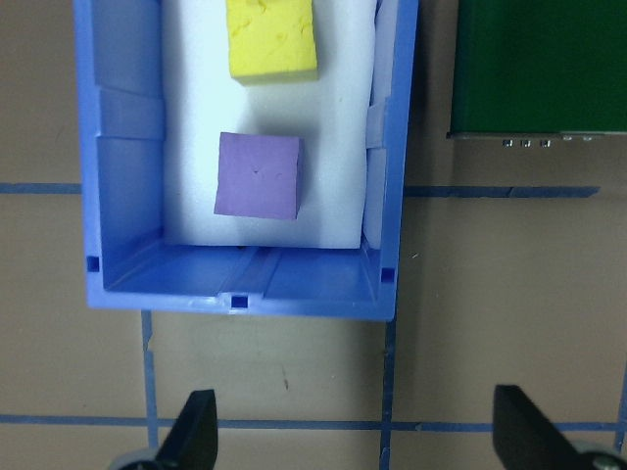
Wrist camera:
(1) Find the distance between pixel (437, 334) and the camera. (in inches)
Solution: 16.9 in
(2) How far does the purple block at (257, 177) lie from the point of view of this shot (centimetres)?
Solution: 31.1 cm
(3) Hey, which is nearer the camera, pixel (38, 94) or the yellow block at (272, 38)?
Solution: The yellow block at (272, 38)
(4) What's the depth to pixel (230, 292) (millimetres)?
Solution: 300 mm
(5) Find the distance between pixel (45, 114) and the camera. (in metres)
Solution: 0.387 m
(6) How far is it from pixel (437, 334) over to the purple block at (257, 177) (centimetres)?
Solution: 23.6 cm
